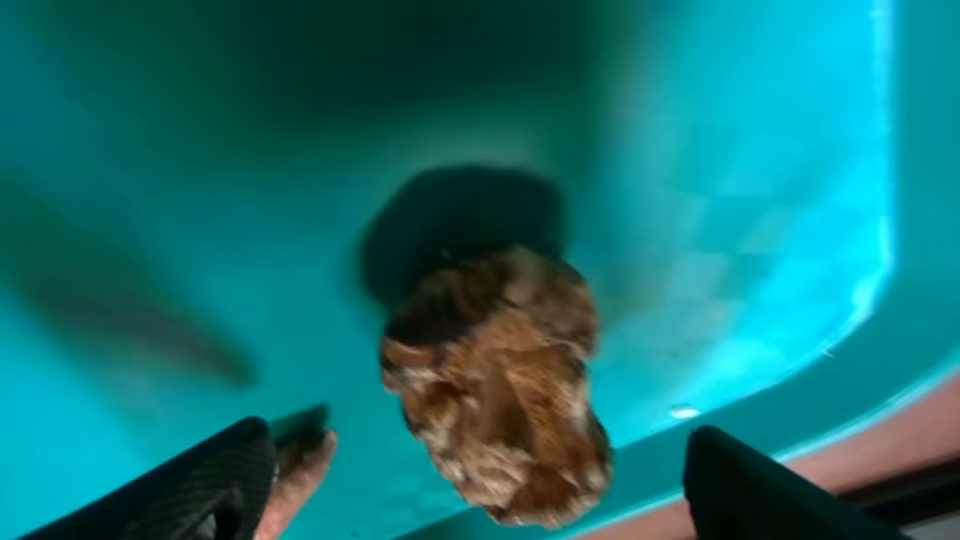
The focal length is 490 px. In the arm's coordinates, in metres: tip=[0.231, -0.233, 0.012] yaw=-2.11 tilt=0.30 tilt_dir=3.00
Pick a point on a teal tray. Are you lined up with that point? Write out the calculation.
Teal tray: pixel (225, 126)
Spot straight below the gripper: (476, 443)
Gap right in the image ≈ -0.031 m
Gap up in the image ≈ 0.060 m
Image right, in the arm's axes = (cos(yaw), sin(yaw)) = (cos(-2.11), sin(-2.11)) = (-0.513, -0.858)
Image up, in the arm's axes = (-sin(yaw), cos(yaw)) = (0.858, -0.513)
Move = gap right × image right + gap up × image up = -0.031 × (-0.513, -0.858) + 0.060 × (0.858, -0.513) = (0.067, -0.004) m
Target = tip + move = (0.231, -0.233) + (0.067, -0.004) = (0.298, -0.237) m
Length of the move = √(0.067² + (-0.004)²) = 0.067 m
Lined up (within 0.02 m)? 0.067 ≥ 0.02, so no
